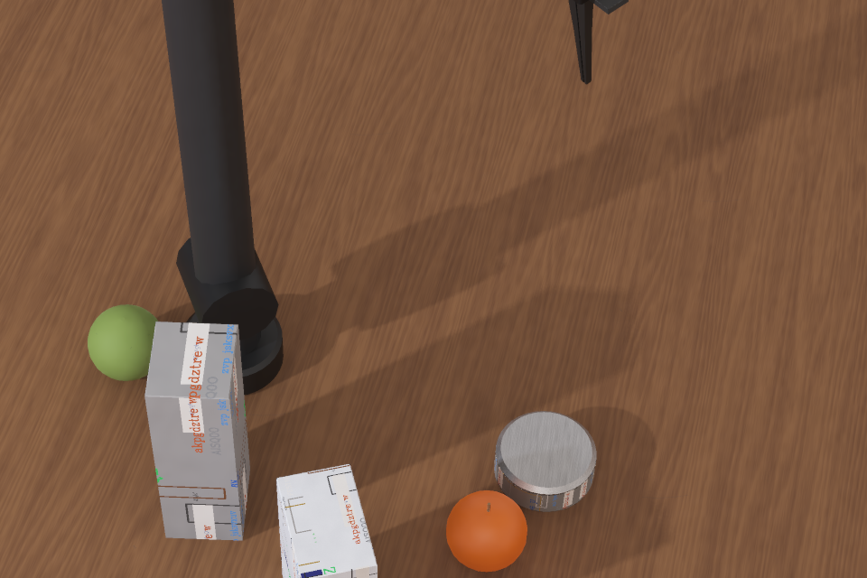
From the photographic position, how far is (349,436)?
1694 mm

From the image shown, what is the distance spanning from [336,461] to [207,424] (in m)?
0.206

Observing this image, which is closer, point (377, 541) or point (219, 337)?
point (219, 337)

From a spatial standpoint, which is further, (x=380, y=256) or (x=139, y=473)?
(x=380, y=256)

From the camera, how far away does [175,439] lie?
151.3 centimetres

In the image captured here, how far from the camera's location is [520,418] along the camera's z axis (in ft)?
5.471

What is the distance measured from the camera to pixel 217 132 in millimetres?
1483

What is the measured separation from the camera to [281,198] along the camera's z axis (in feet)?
6.121

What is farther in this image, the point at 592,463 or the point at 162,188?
the point at 162,188

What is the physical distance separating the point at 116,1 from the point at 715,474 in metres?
0.812

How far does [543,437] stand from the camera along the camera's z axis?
1.656 m

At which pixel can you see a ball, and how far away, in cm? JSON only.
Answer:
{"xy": [122, 341], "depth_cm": 167.7}

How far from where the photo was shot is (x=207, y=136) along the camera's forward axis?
4.871ft

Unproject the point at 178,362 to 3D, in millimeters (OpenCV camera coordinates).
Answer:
(-194, 56, 1490)

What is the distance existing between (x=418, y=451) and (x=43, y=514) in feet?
1.049

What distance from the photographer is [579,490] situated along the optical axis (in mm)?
1638

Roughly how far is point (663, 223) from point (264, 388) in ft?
1.371

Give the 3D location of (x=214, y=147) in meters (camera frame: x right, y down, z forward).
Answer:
(-0.167, -0.108, 1.494)
